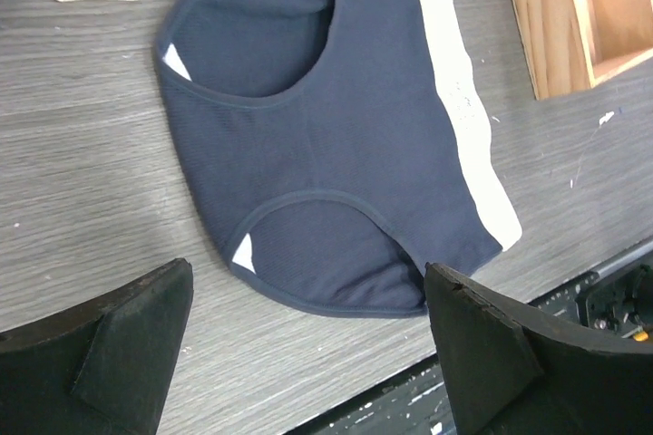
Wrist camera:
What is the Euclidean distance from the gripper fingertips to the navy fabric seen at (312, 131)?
5.4 in
